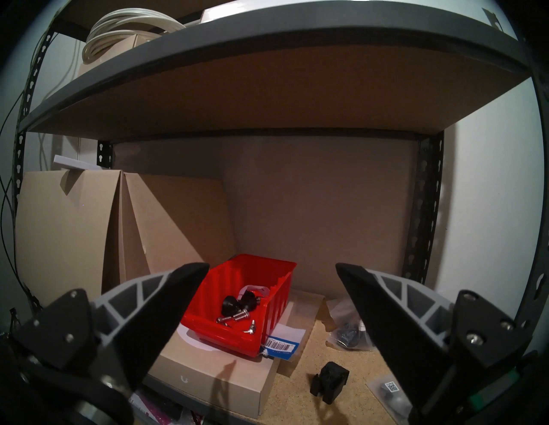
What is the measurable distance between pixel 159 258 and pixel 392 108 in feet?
1.249

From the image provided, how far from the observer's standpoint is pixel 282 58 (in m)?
0.171

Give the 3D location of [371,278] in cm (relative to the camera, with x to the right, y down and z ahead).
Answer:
(4.1, 2.8, 8.5)

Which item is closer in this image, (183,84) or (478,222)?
(183,84)

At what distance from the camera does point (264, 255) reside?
513 millimetres

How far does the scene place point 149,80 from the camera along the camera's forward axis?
21.1 cm

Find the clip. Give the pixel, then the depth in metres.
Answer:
(329, 378), 0.222 metres

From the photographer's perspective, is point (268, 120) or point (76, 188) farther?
point (268, 120)

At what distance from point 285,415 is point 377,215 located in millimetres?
380

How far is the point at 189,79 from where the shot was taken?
0.215m

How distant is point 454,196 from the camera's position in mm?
377

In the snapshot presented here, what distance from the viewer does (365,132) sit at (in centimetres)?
39.6

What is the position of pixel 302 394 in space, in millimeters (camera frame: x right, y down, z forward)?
(36, 221, 220)

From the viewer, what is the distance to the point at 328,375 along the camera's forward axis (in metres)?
0.226

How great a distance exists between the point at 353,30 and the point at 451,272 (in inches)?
19.45

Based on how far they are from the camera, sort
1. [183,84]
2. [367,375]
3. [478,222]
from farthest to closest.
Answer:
1. [478,222]
2. [367,375]
3. [183,84]

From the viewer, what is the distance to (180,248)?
0.313 metres

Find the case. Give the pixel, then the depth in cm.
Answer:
(246, 297), 31.0 cm

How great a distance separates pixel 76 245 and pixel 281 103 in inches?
14.02

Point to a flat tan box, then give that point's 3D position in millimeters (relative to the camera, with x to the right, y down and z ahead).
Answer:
(222, 374), at (-53, 172, 199)
